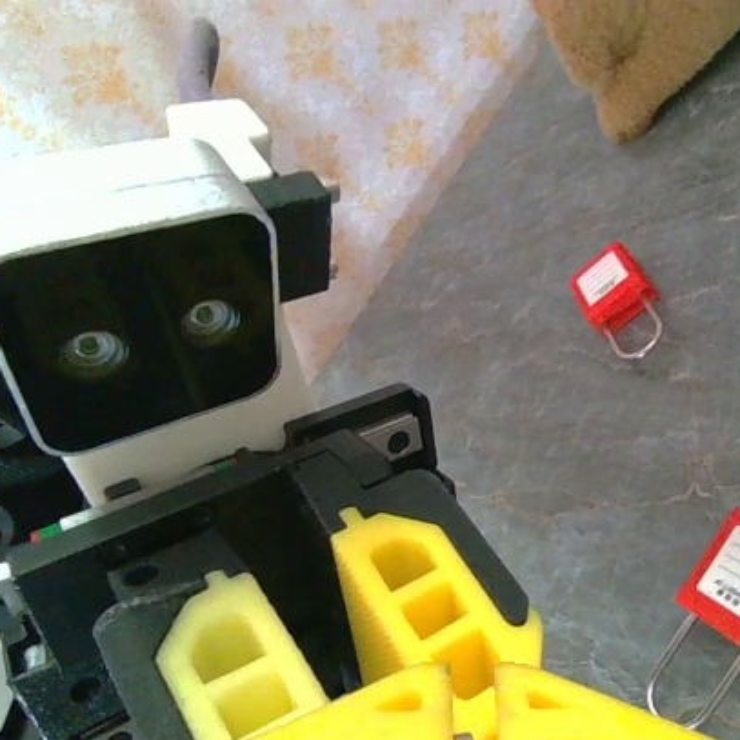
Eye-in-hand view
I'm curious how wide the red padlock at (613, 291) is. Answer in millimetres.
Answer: 39 millimeters.
